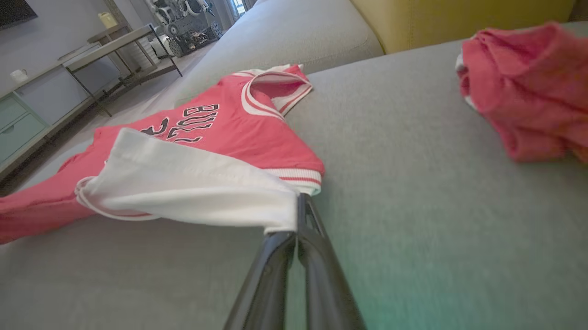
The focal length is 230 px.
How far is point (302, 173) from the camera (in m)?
0.147
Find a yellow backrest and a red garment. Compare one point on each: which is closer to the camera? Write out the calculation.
Yellow backrest: at (411, 23), depth ≈ 40.9 cm
Red garment: at (523, 69), depth ≈ 10.6 cm
Compare the depths: 10.6 < 40.9
Closer: red garment
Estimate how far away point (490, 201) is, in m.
0.128
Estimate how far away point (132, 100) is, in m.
2.089
